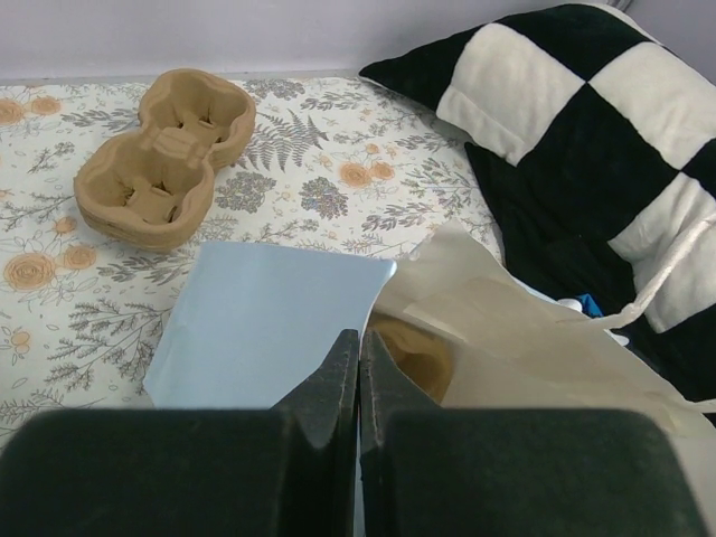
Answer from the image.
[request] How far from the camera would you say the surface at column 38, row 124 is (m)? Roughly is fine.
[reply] 0.52 metres.
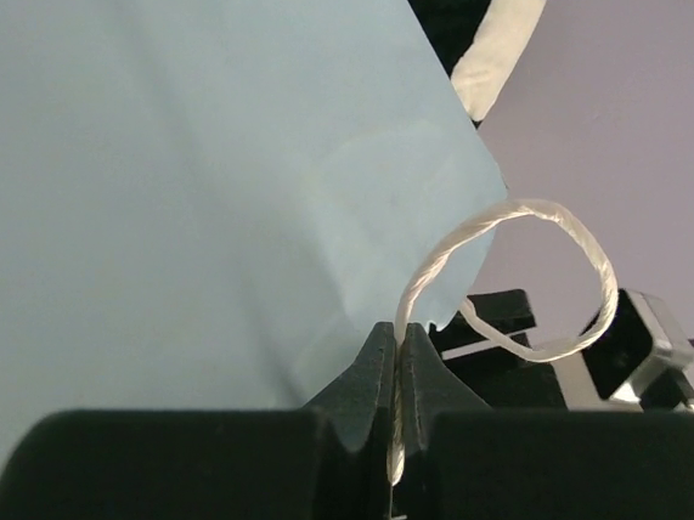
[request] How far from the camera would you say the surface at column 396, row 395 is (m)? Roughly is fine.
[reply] 0.10 metres.
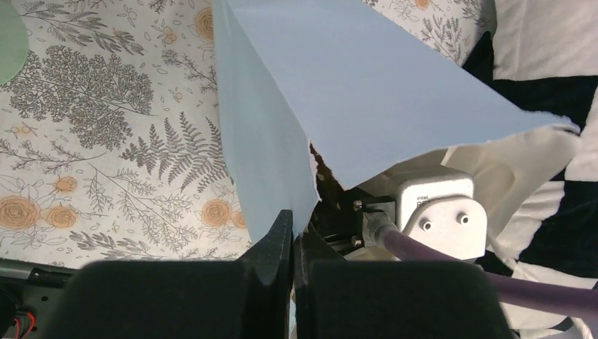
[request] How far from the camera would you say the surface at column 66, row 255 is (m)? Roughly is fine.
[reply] 0.36 metres.
